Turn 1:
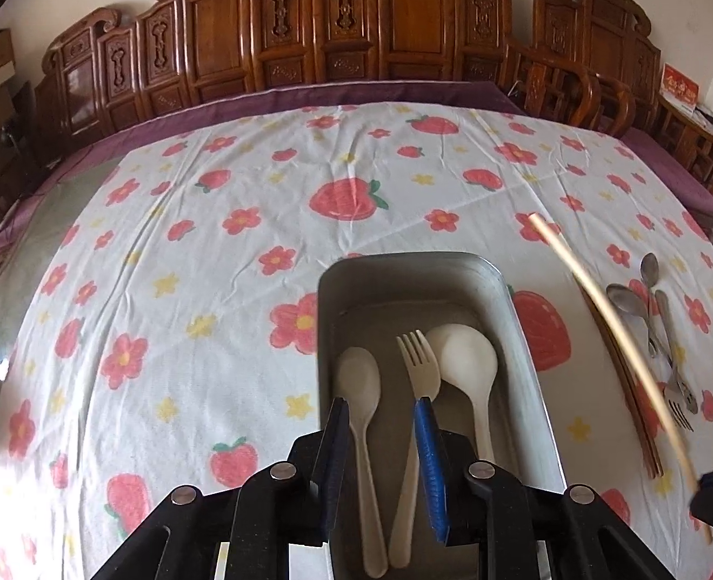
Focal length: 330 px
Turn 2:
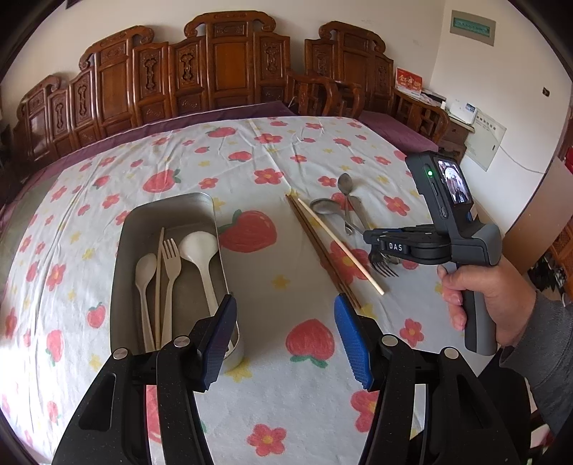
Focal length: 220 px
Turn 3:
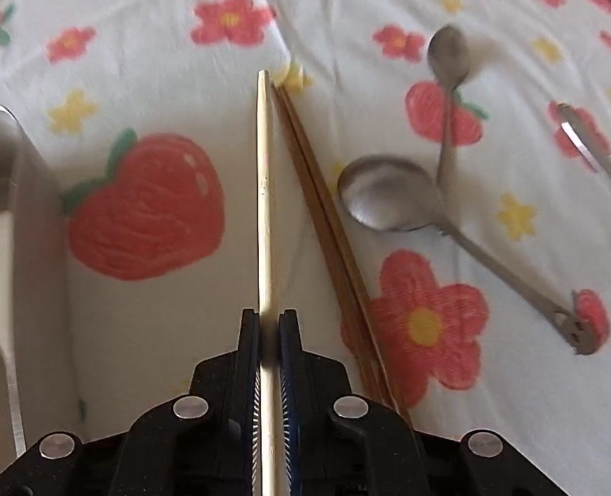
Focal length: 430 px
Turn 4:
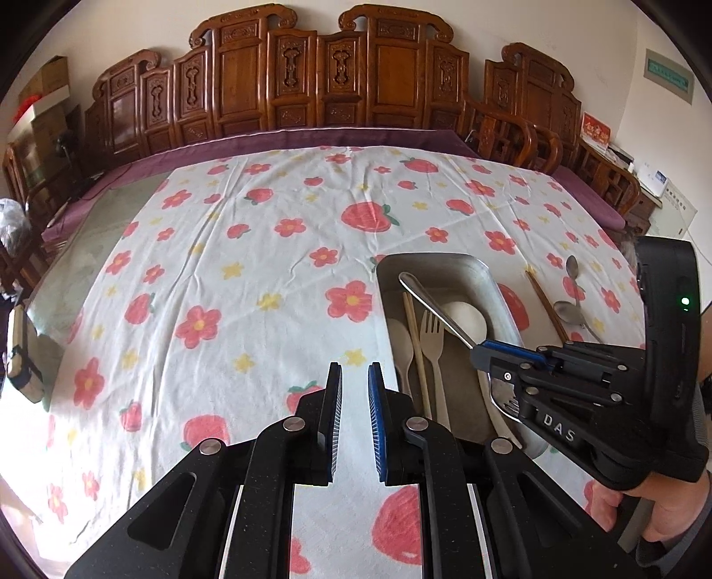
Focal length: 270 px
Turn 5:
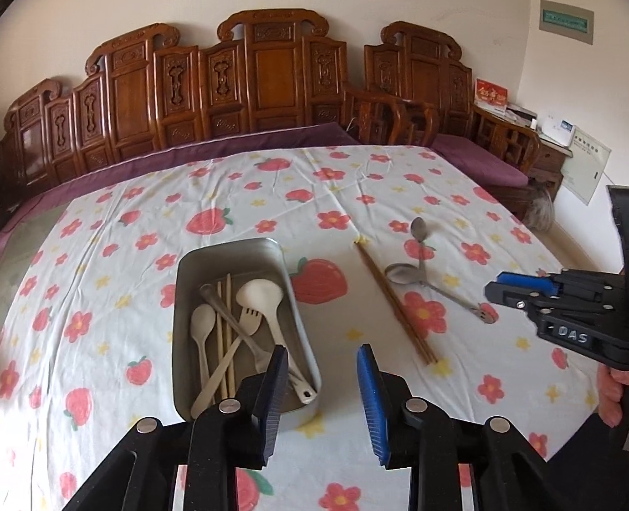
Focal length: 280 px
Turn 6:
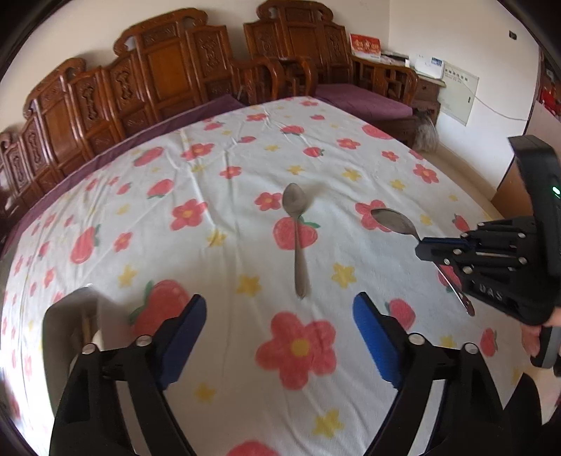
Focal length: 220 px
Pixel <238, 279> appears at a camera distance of 0.209 metres.
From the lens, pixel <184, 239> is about 0.243 metres away.
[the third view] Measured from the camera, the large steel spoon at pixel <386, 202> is 0.203 metres away.
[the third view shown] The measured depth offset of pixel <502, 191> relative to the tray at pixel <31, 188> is 0.070 metres.
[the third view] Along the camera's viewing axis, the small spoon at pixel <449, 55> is 0.237 metres out.
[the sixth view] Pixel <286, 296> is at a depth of 0.195 metres.
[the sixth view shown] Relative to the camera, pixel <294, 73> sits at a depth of 0.681 metres.
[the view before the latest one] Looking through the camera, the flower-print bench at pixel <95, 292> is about 0.327 metres away.
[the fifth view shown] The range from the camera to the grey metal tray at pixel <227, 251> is 0.329 metres.
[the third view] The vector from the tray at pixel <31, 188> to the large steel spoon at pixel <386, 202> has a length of 0.158 metres.
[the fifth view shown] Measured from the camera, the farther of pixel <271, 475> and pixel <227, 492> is pixel <271, 475>.
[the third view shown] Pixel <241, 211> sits 0.195 metres from the camera.
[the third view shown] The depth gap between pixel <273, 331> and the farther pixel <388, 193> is 0.086 metres.
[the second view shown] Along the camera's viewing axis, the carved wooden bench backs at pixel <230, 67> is 0.907 metres out.
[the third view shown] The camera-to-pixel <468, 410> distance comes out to 0.171 metres.
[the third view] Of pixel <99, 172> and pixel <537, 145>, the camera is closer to pixel <99, 172>.
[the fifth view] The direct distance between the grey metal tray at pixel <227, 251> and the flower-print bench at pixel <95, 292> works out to 0.233 metres.
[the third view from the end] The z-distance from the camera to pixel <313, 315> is 0.280 metres.
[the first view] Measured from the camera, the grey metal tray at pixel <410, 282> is 0.239 metres away.
